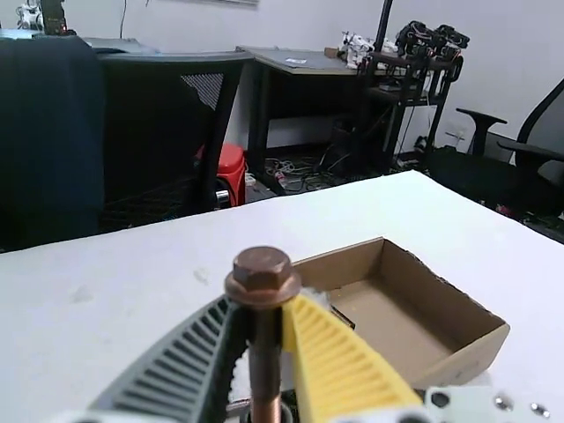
The copper bolt @ <263, 275> has a depth from the camera of 10.7 centimetres.
The distance between the lens and the box @ <457, 330> is 37.7 centimetres.
Of the point at <379, 221> and the point at <238, 246>, the more remote from the camera is the point at <379, 221>.
Looking at the point at <280, 168> and the point at <137, 408>, the camera sits closer to the point at <137, 408>.
Straight-line distance, the point at <357, 64> to the point at <238, 246>: 193.2 centimetres.
